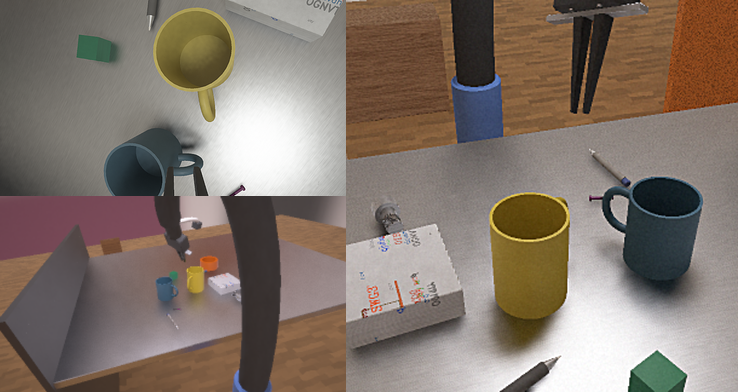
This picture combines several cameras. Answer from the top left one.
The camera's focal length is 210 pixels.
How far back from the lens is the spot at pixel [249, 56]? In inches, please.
Close to 10.9in.
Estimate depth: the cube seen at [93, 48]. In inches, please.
Depth: 11.8in.
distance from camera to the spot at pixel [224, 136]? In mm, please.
Its depth is about 292mm.
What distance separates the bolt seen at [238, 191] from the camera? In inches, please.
It's roughly 11.2in from the lens.
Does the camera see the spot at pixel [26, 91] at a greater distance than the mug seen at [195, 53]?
Yes.
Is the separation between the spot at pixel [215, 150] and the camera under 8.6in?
No.
